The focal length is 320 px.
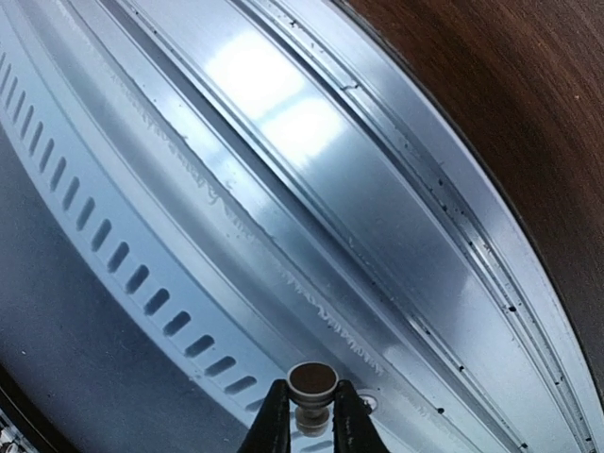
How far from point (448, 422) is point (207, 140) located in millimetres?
132

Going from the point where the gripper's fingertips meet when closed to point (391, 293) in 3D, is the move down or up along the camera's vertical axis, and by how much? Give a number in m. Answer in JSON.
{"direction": "up", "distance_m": 0.034}

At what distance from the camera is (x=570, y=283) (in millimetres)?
79

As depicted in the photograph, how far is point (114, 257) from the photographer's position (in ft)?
0.34

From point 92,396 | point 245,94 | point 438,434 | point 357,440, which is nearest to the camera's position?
point 357,440

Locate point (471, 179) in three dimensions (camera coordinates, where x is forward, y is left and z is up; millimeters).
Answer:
(78, -44, 12)

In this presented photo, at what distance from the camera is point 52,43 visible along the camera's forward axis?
8.6cm

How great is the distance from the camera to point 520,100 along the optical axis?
69 millimetres

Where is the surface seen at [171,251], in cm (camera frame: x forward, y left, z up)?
(9.9, 4.4, -0.9)

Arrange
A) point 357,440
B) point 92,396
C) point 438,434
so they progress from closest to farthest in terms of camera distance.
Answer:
point 357,440 → point 438,434 → point 92,396

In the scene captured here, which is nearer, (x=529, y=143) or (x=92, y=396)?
(x=529, y=143)

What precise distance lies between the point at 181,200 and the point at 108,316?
69 millimetres

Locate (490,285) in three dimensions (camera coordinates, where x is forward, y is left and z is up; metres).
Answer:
(0.084, -0.055, -0.018)

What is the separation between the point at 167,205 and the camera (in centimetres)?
9.5

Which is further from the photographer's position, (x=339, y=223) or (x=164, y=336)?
(x=164, y=336)

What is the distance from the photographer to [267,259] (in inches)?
3.67

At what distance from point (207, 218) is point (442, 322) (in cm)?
7.8

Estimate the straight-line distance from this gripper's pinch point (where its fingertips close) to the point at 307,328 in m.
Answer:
0.02

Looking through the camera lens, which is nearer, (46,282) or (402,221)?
(402,221)

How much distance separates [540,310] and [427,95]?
77 mm

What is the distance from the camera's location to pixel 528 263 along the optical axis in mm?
80

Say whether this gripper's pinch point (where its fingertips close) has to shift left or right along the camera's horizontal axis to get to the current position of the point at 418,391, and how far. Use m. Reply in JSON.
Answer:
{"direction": "right", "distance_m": 0.038}

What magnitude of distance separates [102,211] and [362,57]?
10.0 centimetres

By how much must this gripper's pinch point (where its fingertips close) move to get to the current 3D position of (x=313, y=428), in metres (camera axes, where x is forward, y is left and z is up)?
(0.000, -0.001, -0.014)

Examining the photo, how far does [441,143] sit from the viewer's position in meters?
0.08

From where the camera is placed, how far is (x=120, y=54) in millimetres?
84

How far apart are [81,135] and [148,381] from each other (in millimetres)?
108
